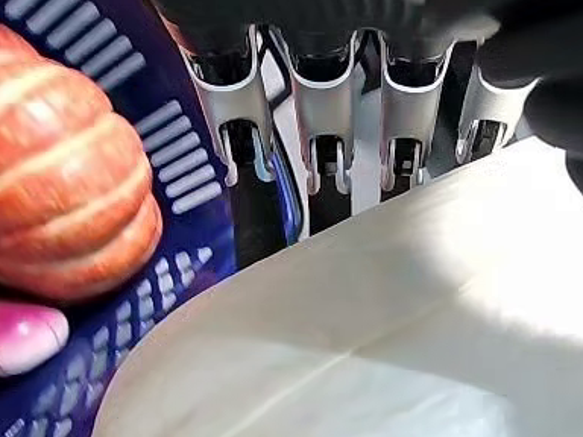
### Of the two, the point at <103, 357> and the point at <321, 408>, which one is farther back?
It's the point at <103, 357>.

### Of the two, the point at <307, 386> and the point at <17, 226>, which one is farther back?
It's the point at <17, 226>.

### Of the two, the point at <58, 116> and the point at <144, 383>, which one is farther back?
It's the point at <58, 116>.

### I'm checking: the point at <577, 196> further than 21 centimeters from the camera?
no

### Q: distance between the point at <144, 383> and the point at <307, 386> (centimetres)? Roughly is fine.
approx 3 centimeters

